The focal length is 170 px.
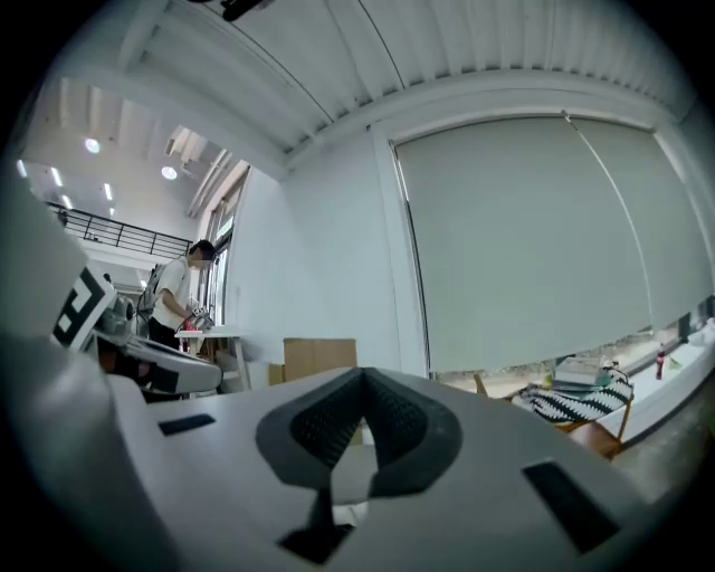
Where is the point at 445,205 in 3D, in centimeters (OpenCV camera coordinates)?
(55.9, -53.4, 98.8)

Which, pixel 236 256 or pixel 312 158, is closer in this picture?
pixel 312 158

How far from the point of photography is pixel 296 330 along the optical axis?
1215 millimetres

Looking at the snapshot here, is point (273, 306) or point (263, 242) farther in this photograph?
point (263, 242)

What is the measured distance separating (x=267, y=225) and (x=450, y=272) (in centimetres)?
178.8

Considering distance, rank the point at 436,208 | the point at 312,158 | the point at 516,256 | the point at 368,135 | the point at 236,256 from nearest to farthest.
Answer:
the point at 516,256 < the point at 436,208 < the point at 368,135 < the point at 312,158 < the point at 236,256

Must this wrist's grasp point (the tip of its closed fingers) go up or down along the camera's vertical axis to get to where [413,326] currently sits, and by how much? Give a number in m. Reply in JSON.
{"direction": "down", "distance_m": 0.154}

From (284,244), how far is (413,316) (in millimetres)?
1255

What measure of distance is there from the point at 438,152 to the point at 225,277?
379.2cm

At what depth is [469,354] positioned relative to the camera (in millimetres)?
826

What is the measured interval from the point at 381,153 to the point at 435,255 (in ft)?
2.809

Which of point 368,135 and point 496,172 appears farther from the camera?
point 368,135

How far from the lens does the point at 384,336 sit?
2.950ft

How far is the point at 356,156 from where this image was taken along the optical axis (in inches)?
46.21

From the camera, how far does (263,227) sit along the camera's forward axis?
5.475ft

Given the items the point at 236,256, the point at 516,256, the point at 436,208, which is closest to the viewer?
the point at 516,256

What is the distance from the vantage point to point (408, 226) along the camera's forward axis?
100.9 centimetres

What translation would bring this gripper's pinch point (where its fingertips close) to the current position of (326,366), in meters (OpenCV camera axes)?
(-0.209, 0.465, 0.891)

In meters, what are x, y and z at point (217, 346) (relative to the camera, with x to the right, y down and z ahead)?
(-1.742, 0.746, 1.616)

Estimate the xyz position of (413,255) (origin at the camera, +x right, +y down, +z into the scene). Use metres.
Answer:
(0.327, -0.187, 1.005)

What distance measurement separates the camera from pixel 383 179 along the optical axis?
101.7 centimetres

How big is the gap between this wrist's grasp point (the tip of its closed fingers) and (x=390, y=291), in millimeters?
835

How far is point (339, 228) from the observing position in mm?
1148

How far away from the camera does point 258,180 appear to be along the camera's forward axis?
2.004m

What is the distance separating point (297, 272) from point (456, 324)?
1.175m

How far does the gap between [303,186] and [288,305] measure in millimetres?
1124

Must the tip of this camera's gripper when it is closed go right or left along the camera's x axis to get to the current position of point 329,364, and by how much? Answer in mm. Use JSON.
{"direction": "left", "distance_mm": 194}
